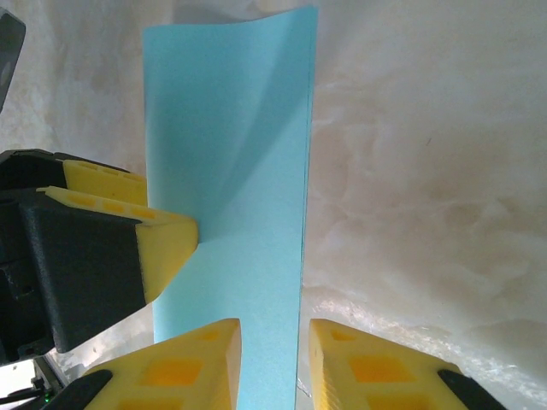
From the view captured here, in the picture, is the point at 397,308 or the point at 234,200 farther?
the point at 234,200

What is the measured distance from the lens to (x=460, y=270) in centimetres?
9.9

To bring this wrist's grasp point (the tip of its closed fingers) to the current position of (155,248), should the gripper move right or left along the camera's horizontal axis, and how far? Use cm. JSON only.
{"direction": "left", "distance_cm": 4.7}

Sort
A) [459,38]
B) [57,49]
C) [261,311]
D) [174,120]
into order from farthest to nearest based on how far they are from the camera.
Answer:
[57,49] → [174,120] → [261,311] → [459,38]

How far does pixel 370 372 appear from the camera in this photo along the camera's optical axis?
7.1 centimetres

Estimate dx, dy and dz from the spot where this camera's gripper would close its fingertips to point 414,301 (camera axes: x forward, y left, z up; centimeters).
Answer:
(1.6, -4.5, 0.5)

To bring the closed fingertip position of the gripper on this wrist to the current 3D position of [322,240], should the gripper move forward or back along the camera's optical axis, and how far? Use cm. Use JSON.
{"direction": "forward", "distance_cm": 3.7}

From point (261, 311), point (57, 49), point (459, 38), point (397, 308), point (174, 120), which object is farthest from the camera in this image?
point (57, 49)

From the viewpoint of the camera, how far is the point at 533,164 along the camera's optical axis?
0.084 meters

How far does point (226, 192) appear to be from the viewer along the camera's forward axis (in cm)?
16.4

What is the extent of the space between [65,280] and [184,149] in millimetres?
86

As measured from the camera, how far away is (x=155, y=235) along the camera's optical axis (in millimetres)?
131

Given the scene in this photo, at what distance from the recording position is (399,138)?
10.6cm

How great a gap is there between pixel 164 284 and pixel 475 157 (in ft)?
0.401

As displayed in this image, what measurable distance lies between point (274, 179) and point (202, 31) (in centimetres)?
8.4

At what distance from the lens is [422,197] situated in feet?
0.339

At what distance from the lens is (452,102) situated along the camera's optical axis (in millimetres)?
95

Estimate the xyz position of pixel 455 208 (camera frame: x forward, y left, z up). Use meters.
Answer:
(0.098, -0.053, 0.000)

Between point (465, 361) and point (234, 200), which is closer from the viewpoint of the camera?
point (465, 361)

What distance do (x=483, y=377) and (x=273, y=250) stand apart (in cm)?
8.5

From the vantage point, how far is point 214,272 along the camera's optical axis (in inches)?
7.03

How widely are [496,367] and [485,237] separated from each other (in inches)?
1.50

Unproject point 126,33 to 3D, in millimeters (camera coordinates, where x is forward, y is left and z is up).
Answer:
(211, 93, 111)

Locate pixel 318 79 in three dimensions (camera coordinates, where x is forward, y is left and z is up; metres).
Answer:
(0.123, -0.016, 0.047)

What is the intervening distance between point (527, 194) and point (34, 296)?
6.30 inches

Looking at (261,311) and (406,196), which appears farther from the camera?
(261,311)

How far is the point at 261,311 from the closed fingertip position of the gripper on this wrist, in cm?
6.6
